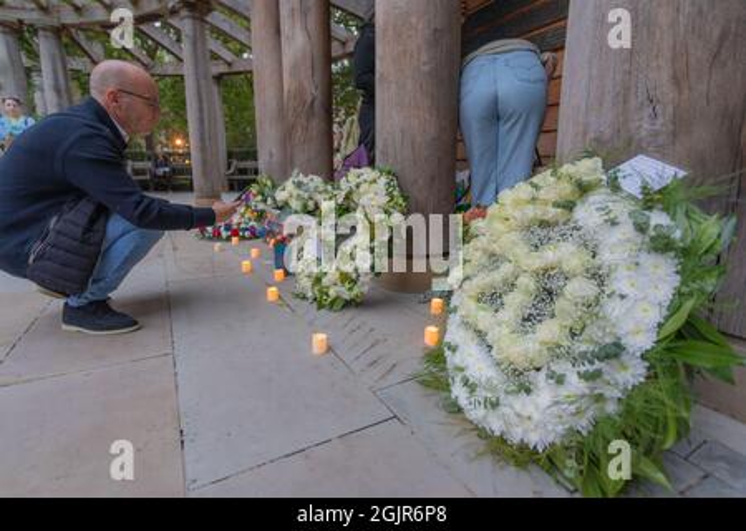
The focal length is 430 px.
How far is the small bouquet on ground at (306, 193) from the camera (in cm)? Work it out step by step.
Edge pixels: (274, 193), (332, 193)
Physical span: about 36.0 cm
Span in pixels = 332 - 274 = 58 px
Depth = focal length * physical span / span in pixels = 430 * 36.0 / 58 = 266.9 cm
